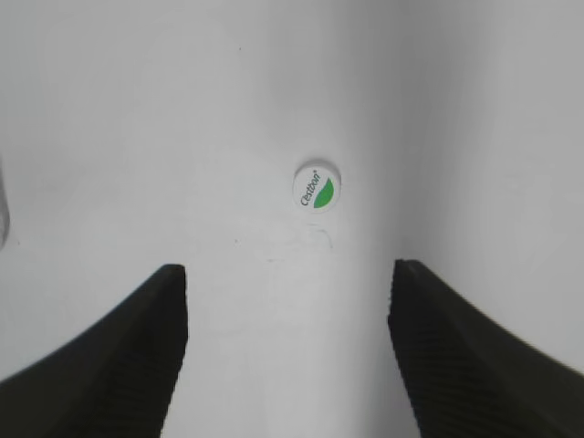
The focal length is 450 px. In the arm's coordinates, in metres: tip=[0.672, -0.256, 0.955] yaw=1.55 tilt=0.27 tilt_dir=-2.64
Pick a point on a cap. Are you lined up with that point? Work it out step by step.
Cap: at (316, 188)
Spot straight below the gripper: (320, 192)
Offset right in the picture ≈ -0.003 m
Offset up in the picture ≈ 0.002 m
Picture right, in the arm's axes = (cos(yaw), sin(yaw)) = (cos(1.55), sin(1.55)) = (0.021, 1.000)
Picture up, in the arm's axes = (-sin(yaw), cos(yaw)) = (-1.000, 0.021)
Move = offset right × picture right + offset up × picture up = -0.003 × (0.021, 1.000) + 0.002 × (-1.000, 0.021) = (-0.002, -0.003) m
Goal = tip + move = (0.672, -0.256) + (-0.002, -0.003) = (0.670, -0.259) m
Distance to move = √((-0.002)² + (-0.003)²) = 0.004 m
Lined up (within 0.02 m)? 0.004 < 0.02, so yes
